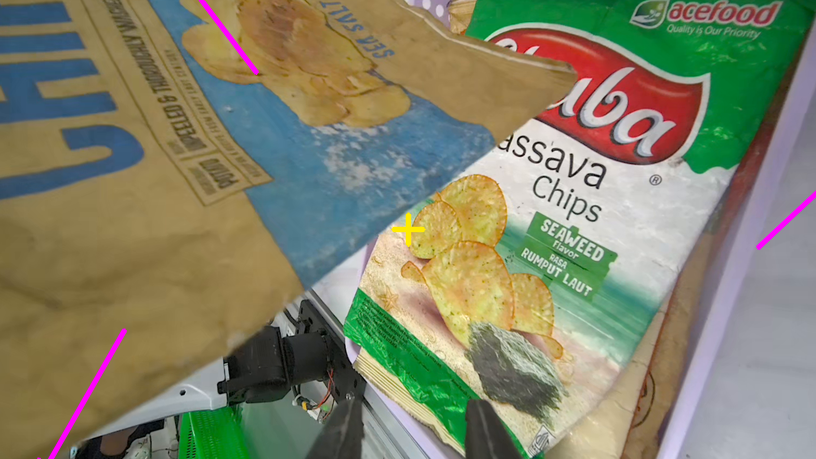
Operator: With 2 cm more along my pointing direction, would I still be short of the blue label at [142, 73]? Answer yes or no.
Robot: yes
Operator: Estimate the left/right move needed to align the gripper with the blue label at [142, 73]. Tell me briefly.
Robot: I'd say 7.7 cm to the left.
